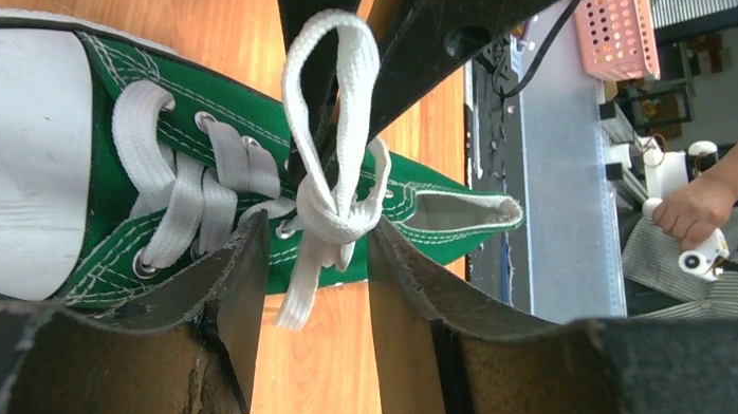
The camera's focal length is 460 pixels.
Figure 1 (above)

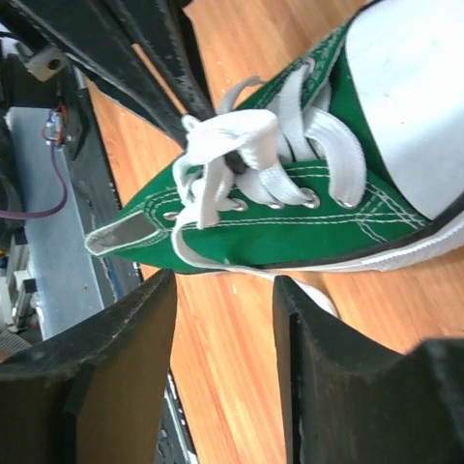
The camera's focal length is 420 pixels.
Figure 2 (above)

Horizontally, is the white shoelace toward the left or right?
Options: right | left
right

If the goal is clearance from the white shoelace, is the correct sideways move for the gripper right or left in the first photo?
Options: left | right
right

